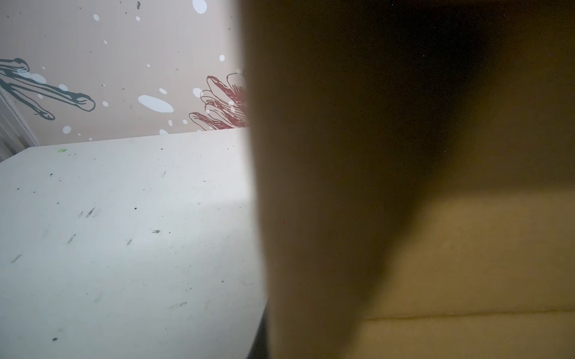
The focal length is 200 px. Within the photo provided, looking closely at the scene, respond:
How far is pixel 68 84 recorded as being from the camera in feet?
1.26

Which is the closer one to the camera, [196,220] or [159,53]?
[196,220]

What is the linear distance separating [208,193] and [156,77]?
11.78 inches

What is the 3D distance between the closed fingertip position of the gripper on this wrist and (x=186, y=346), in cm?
9.2

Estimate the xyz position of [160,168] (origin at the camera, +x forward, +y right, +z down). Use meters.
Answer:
(0.309, -0.192, -0.009)

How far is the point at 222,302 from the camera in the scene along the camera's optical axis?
152 millimetres

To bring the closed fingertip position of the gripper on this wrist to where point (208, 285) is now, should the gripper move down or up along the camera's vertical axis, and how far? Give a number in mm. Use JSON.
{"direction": "down", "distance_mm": 33}

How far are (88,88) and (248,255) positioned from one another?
467 millimetres

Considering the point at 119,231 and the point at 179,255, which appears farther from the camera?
the point at 119,231

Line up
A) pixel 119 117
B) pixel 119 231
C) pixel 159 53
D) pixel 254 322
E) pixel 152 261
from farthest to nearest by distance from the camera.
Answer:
1. pixel 119 117
2. pixel 159 53
3. pixel 119 231
4. pixel 152 261
5. pixel 254 322

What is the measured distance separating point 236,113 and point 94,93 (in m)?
0.27

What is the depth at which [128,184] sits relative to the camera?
0.28m

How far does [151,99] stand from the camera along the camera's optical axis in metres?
0.42

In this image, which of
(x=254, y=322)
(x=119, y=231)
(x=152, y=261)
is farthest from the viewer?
(x=119, y=231)

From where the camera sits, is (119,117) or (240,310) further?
(119,117)

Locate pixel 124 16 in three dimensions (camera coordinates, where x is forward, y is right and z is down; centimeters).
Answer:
(35.2, -28.3, -26.1)

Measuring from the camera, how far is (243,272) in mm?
171

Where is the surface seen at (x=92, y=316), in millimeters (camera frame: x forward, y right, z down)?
(147, -142, 97)

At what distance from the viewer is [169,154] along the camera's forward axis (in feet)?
1.12

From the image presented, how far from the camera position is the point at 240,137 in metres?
0.39

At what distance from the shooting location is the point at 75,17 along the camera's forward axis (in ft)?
1.12

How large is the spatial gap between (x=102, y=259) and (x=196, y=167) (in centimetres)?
15.2

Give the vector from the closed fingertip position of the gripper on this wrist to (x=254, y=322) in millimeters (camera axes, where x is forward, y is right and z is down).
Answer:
(46, -23, 46)

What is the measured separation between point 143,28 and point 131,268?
39.5 centimetres

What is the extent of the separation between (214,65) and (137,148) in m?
0.21

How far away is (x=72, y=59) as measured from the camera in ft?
1.21
